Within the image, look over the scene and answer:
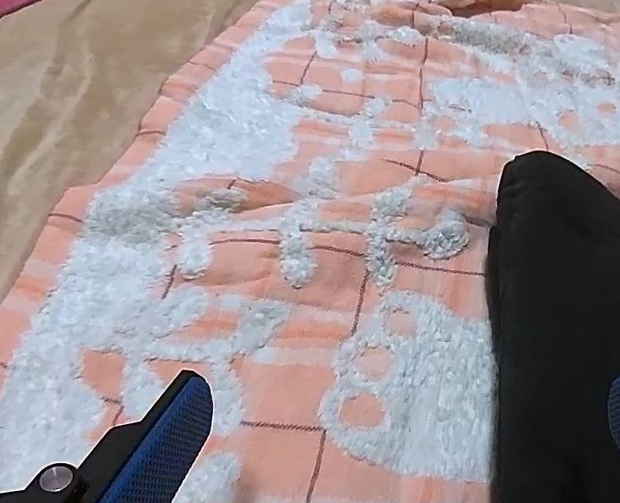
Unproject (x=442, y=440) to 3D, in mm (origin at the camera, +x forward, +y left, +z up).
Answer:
(161, -45, -68)

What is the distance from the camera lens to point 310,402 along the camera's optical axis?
0.559 ft

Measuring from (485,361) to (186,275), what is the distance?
0.125 meters

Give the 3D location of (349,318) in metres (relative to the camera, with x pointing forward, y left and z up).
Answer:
(0.190, -0.015, -0.026)

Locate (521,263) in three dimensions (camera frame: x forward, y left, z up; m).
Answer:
(0.177, -0.081, -0.005)

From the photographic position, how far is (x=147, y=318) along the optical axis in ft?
0.625

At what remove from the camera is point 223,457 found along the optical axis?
159 mm

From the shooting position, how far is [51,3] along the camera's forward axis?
432 mm

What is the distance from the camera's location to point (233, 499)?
0.150 meters

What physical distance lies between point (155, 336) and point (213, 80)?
0.565 feet

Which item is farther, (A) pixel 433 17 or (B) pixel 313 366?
(A) pixel 433 17

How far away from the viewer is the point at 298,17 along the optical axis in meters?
0.355

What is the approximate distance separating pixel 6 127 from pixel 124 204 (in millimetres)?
156

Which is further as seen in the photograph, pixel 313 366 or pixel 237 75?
pixel 237 75

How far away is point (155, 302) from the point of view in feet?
0.638

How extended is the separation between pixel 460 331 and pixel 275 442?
8.4 centimetres

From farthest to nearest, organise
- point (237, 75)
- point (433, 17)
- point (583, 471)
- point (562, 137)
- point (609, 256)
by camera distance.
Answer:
1. point (433, 17)
2. point (237, 75)
3. point (562, 137)
4. point (609, 256)
5. point (583, 471)

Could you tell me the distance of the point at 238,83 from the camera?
0.293 metres

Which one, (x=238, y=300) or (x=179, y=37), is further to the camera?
(x=179, y=37)

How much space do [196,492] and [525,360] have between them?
0.125m

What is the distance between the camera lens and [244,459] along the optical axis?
0.520 ft

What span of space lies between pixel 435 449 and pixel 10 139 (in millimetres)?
301

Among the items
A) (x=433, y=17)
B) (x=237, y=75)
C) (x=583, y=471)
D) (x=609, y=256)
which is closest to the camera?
(x=583, y=471)
